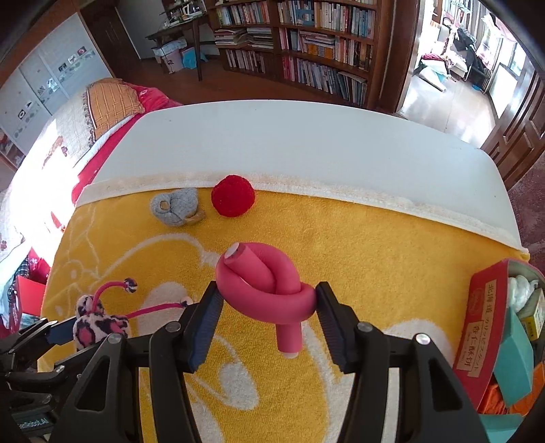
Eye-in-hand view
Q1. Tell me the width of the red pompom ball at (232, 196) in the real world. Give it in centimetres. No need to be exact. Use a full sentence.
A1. The width of the red pompom ball at (232, 196) is 4 centimetres.

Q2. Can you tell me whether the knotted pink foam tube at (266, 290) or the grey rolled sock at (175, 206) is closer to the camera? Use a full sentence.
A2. Looking at the knotted pink foam tube at (266, 290) and the grey rolled sock at (175, 206), what sits nearer the lens is the knotted pink foam tube.

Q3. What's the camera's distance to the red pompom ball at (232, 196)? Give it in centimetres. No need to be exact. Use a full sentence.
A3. The red pompom ball at (232, 196) has a depth from the camera of 19 centimetres.

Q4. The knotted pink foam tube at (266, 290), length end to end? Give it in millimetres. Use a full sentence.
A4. The maximum extent of the knotted pink foam tube at (266, 290) is roughly 56 millimetres.

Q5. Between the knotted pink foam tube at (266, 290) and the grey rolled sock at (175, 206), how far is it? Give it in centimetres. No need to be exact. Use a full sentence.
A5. Taking depth into account, the grey rolled sock at (175, 206) and the knotted pink foam tube at (266, 290) are 13 centimetres apart.

